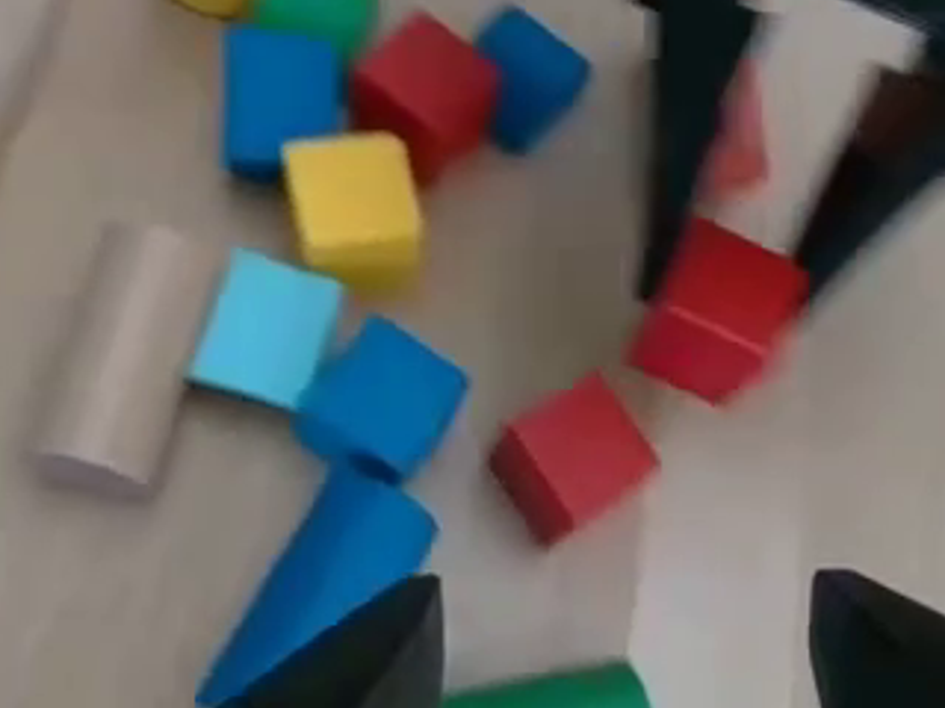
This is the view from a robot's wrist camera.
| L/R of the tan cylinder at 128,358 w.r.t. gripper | left |
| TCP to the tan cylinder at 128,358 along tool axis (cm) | 11.6 |
